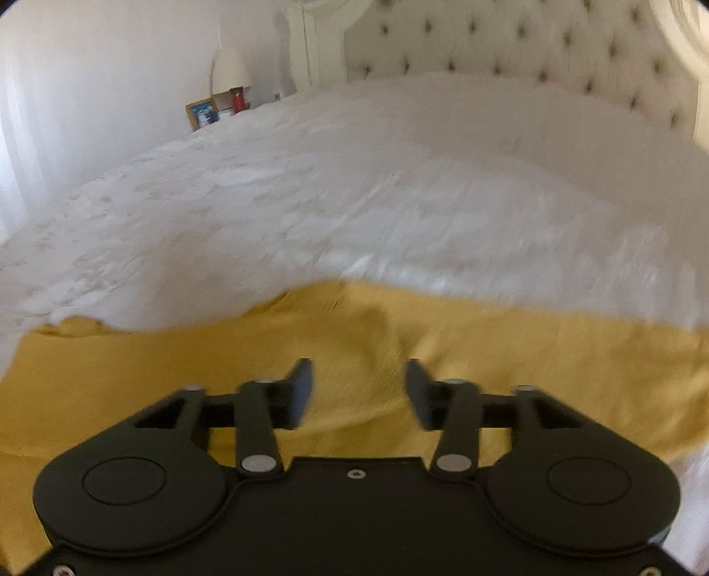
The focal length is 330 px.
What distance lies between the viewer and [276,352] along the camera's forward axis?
194 millimetres

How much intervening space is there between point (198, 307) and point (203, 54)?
161.1cm

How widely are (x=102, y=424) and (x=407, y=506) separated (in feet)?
0.68

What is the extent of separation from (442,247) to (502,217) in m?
0.10

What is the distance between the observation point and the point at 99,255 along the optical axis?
0.32 metres

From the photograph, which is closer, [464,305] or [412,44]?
[464,305]

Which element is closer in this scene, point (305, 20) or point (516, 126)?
point (516, 126)

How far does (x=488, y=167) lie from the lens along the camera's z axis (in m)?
0.43

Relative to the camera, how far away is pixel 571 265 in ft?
0.83

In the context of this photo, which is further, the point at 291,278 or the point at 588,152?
the point at 588,152

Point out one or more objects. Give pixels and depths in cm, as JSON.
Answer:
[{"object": "garment", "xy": [531, 354], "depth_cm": 18.7}]

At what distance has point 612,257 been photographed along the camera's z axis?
257 millimetres

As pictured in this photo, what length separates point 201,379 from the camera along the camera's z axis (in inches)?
7.07

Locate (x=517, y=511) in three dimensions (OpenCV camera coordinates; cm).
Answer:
(2.6, 3.6, 4.3)

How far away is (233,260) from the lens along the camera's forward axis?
0.28 m

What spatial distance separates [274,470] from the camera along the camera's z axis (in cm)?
5.5

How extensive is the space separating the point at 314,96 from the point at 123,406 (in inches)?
38.48

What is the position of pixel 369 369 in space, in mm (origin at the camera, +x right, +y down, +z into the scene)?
(4, 40, 183)
